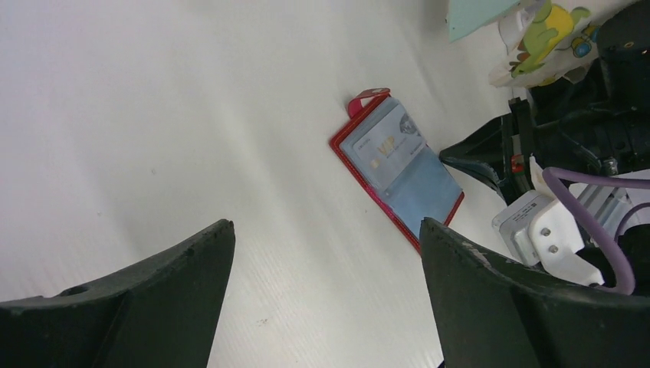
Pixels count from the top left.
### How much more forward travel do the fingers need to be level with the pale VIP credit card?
0.161 m.

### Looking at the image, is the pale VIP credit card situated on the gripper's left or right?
Right.

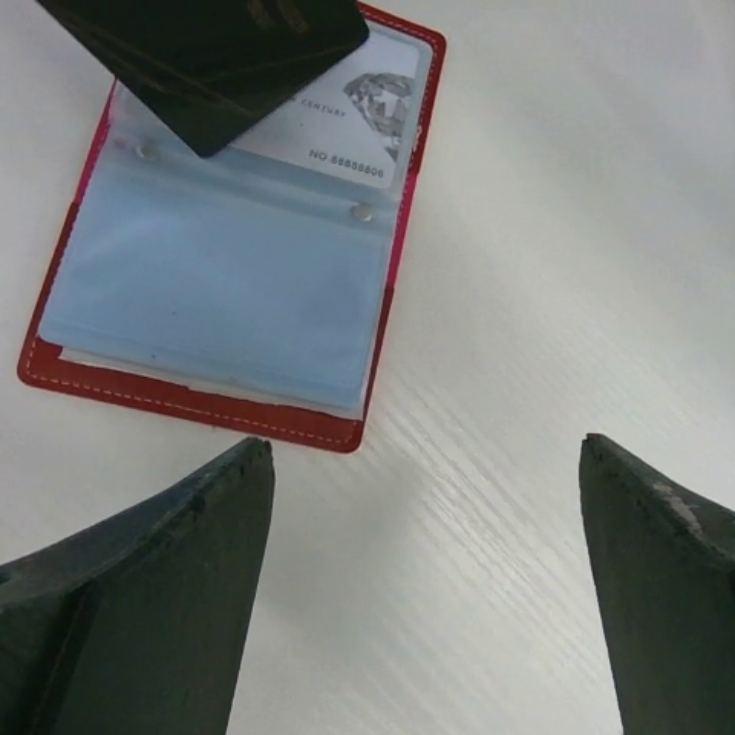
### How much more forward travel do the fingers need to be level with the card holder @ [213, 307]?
0.065 m.

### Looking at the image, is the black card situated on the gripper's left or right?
Left.

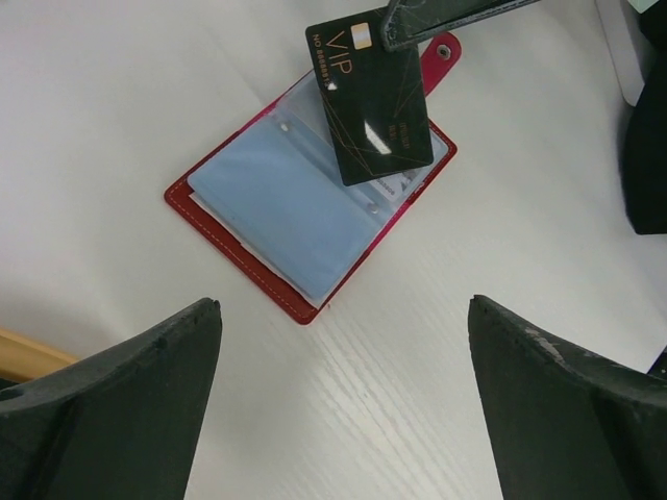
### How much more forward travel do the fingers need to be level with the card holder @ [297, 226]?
0.088 m.

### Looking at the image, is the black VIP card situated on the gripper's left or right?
Right.

